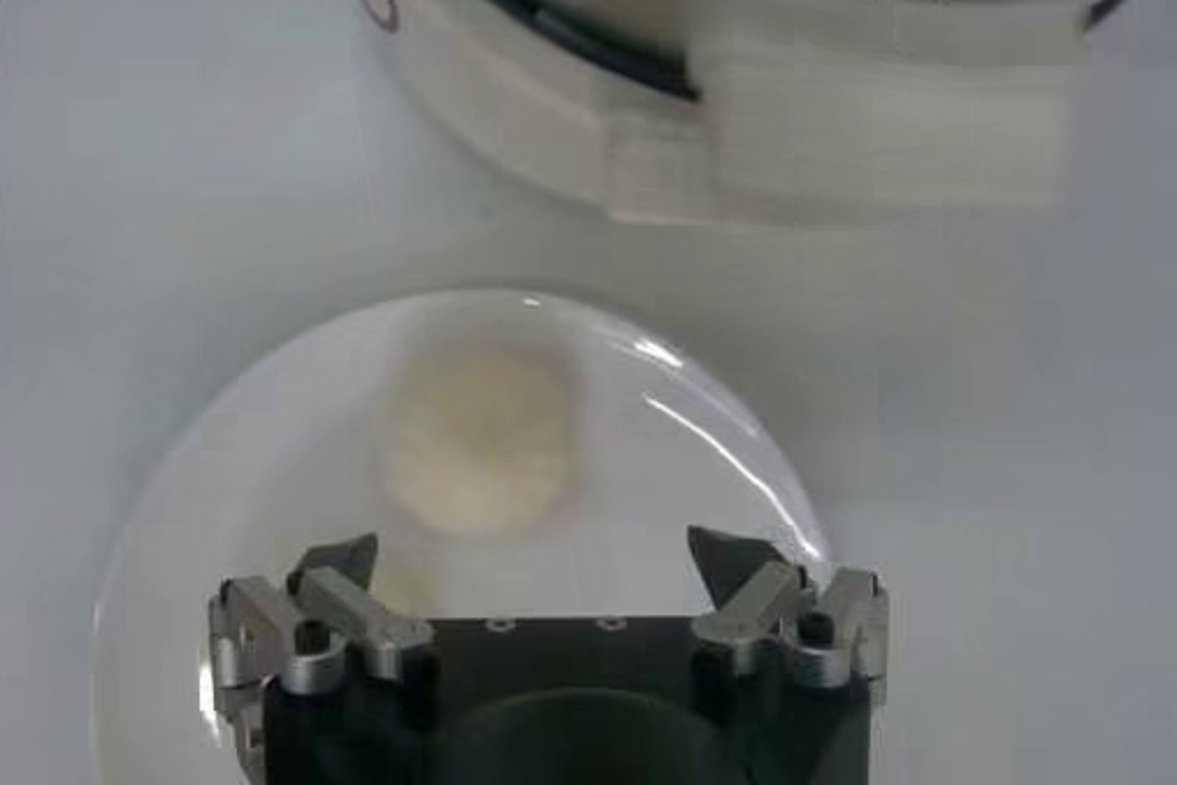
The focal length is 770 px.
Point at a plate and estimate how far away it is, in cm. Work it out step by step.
Location: (268, 486)
Endpoints: (95, 617), (729, 392)
Size in pixels = √((729 − 95)² + (617 − 392)²) = 673 px
Physical size ≈ 27.0 cm
Distance = focal length × physical size / size in pixels = 770 × 27.0 / 673 = 30.9 cm
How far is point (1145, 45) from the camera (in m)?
0.373
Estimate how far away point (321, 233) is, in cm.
33.5
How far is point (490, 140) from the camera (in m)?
0.308
